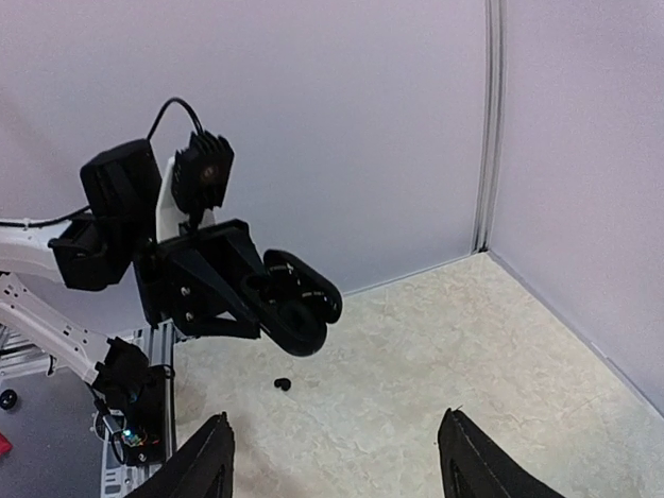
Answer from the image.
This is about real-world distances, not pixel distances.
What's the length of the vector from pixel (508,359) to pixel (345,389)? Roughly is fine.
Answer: 28 cm
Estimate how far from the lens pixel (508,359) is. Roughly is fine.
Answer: 54 cm
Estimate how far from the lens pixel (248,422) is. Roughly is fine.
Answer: 50 cm
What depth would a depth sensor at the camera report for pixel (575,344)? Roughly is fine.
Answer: 54 cm
